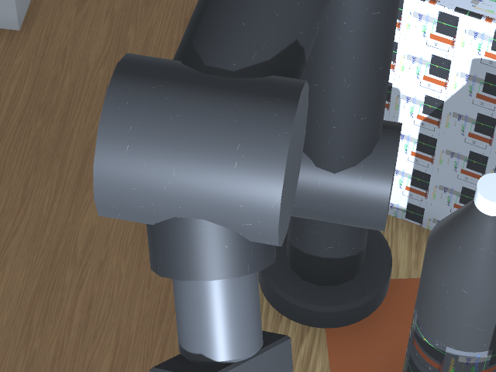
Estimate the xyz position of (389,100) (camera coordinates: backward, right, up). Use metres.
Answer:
(-1.282, 0.136, 0.082)

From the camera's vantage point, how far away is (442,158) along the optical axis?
1.305 metres

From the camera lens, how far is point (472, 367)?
3.672 feet

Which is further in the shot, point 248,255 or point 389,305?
point 389,305

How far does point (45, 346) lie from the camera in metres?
2.126

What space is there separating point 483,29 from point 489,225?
0.223 metres

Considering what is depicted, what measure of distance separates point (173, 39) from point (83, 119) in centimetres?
26.9

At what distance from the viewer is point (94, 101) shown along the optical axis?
8.160 feet

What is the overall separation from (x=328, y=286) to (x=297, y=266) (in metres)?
0.035

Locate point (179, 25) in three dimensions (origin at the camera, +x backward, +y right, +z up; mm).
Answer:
(-2627, -135, 314)

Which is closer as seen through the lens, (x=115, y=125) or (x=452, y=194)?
(x=115, y=125)

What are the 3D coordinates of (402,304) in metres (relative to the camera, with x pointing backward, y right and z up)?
(-1.325, 0.153, -0.117)

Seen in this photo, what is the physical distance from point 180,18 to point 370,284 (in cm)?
143.2

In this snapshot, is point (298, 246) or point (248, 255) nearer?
point (248, 255)

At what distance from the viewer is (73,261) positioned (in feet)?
7.346

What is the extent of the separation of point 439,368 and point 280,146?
44.7cm

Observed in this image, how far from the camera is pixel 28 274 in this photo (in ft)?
7.281

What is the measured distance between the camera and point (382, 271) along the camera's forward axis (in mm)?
1307

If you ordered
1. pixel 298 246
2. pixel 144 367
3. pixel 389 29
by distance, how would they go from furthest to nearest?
pixel 144 367
pixel 298 246
pixel 389 29

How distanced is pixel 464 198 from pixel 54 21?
1469mm

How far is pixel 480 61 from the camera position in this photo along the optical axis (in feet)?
3.926

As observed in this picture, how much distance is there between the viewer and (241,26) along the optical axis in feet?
2.590

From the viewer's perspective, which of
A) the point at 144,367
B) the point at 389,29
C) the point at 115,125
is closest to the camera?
the point at 115,125
